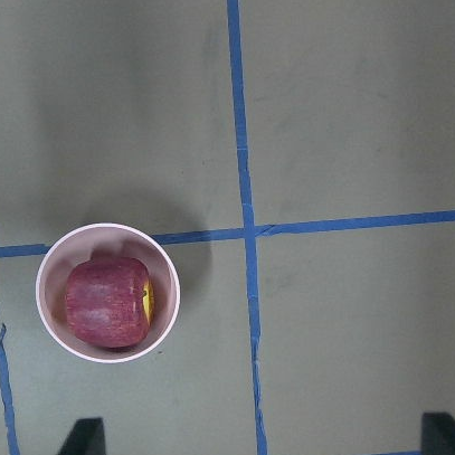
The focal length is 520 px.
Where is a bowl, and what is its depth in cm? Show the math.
Position in the image: (105, 238)
Edges: (36, 293), (179, 293)
Size in pixels = 179 − 36 = 143 px
Real size ≈ 11.9 cm
Distance = focal length × real size ÷ size in pixels = 520 × 11.9 ÷ 143 = 43.3 cm
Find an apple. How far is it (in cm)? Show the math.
Position in the image: (108, 292)
Edges: (108, 256), (108, 347)
Size in pixels = 347 − 256 = 91 px
Real size ≈ 7.5 cm
Distance = focal length × real size ÷ size in pixels = 520 × 7.5 ÷ 91 = 42.9 cm
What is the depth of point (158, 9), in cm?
44.8
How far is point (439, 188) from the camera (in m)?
0.475
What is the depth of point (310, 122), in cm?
46.5
